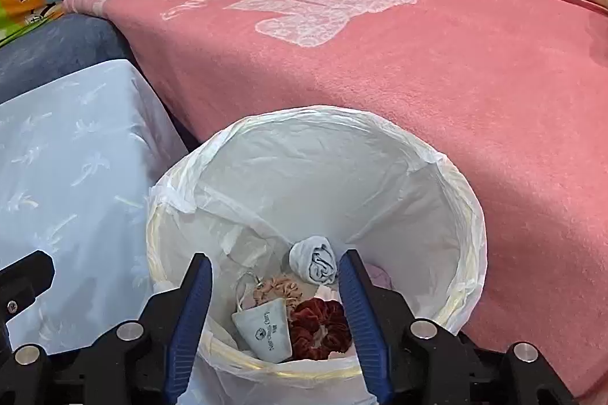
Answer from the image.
is the rolled grey sock at (313, 260) down or up from the small grey pouch at (264, 329) in the photo? one word answer Up.
Could you work out how the white liner at (388, 188) must move to reach the dark red scrunchie at (322, 326), in terms of the camera's left/right, up/down and forward/back? I need it in m. Left: 0.062 m, down: 0.146 m, forward: 0.011 m.
In terms of the image's left and right, which way does the white liner at (388, 188) go to reach the pinkish scrunchie at (276, 289)? Left.
